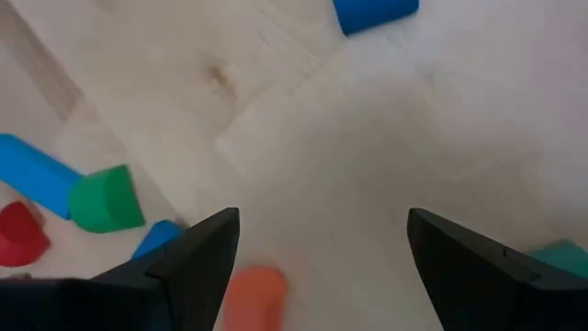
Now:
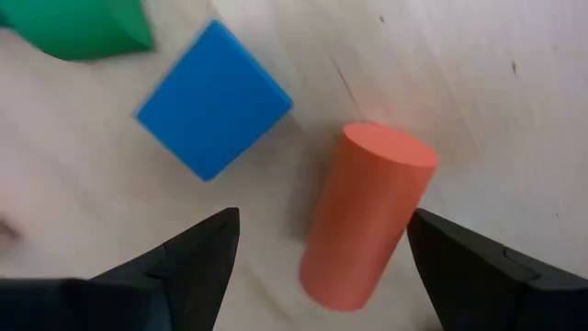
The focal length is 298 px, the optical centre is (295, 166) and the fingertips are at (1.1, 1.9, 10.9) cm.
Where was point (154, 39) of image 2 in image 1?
[144, 219]
